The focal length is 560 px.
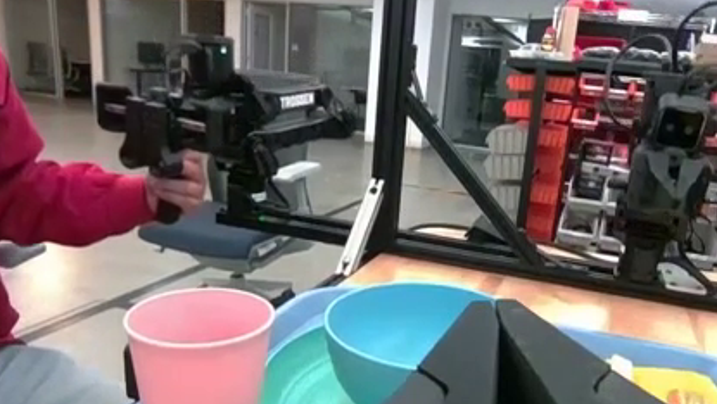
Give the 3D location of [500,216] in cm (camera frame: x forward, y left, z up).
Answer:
(74.5, -19.3, -2.0)

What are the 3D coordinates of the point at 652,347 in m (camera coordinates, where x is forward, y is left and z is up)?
(0.490, -0.276, -0.137)

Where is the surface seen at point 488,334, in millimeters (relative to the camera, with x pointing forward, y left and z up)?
(86, -21, -21)

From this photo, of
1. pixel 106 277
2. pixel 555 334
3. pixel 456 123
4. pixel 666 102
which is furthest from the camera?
pixel 456 123

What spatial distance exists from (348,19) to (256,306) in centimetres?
469.8

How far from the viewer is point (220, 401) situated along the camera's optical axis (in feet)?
1.040

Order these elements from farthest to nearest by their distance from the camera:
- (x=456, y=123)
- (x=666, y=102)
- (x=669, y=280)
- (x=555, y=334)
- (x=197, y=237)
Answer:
1. (x=456, y=123)
2. (x=197, y=237)
3. (x=669, y=280)
4. (x=666, y=102)
5. (x=555, y=334)

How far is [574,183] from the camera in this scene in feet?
7.378

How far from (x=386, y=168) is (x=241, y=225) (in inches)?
10.32

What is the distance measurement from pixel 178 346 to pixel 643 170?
0.466m

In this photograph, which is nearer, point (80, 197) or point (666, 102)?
point (666, 102)

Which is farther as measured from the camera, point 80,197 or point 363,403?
point 80,197

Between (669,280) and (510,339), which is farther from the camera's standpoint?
(669,280)

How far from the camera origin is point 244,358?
313 mm

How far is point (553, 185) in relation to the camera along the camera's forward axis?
234.9 centimetres

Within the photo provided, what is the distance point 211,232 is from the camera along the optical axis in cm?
197.9

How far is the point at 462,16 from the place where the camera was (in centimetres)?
470.0

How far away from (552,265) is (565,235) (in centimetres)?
162.3

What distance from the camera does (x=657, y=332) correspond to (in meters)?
0.571

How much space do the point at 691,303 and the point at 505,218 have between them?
0.846ft

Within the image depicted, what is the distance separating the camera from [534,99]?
238.1cm

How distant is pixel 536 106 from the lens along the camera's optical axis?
2.375 metres

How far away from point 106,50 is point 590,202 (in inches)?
177.61
